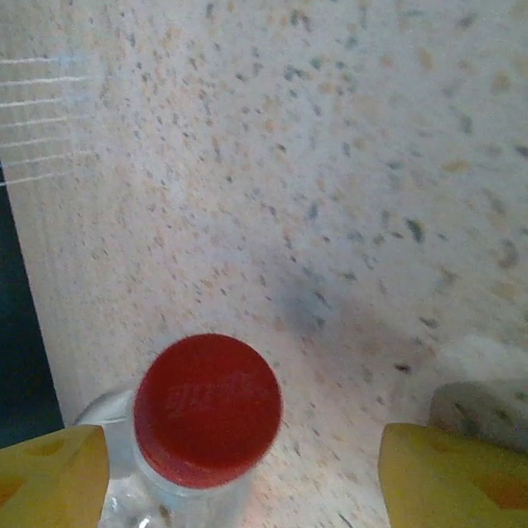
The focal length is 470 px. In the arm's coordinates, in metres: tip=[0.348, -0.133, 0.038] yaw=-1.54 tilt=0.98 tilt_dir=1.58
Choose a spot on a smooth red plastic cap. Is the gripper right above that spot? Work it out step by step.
Smooth red plastic cap: at (207, 406)
Going straight down, the gripper lands at: (243, 448)
Error right in the image ~ -0.007 m
Error up in the image ~ 0.007 m
Image right, in the arm's axes = (cos(yaw), sin(yaw)) = (cos(-1.54), sin(-1.54)) = (0.031, -1.000)
Image up, in the arm's axes = (-sin(yaw), cos(yaw)) = (1.000, 0.031)
Move = error right * image right + error up * image up = -0.007 * (0.031, -1.000) + 0.007 * (1.000, 0.031) = (0.007, 0.007) m
Target = tip + move = (0.348, -0.133) + (0.007, 0.007) = (0.355, -0.126) m
Distance to move = sqrt(0.007**2 + 0.007**2) = 0.010 m
Lined up (within 0.02 m)? 0.010 < 0.02, so yes
